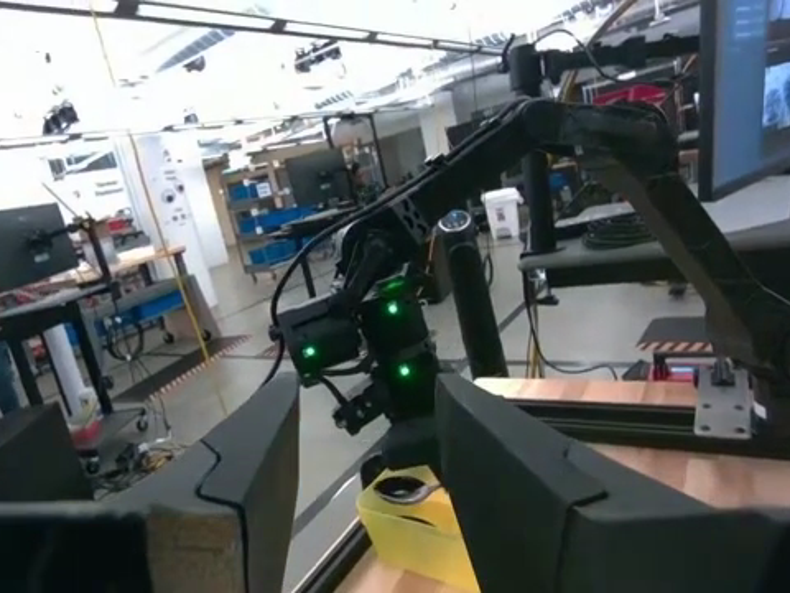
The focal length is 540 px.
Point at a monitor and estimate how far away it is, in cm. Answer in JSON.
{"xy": [20, 247], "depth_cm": 291.4}
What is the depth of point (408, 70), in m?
5.467
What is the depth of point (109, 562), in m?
0.035
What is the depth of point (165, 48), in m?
4.857
